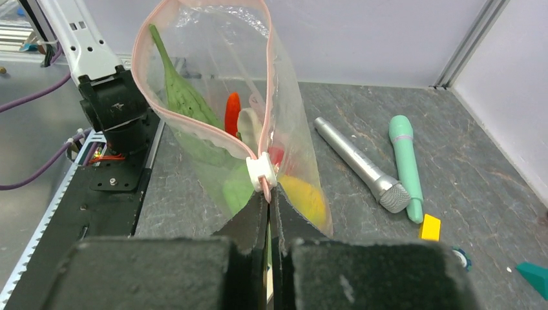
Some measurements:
Q1. Where along the depth axis is the spot at 459,21, counting from the camera? Round it.
A1. roughly 26 inches

Q2. distance camera the spot at 66,175
Round it.
A2. roughly 17 inches

Q3. Out of the spot at 152,292 and the spot at 374,236, which is closer in?
A3. the spot at 152,292

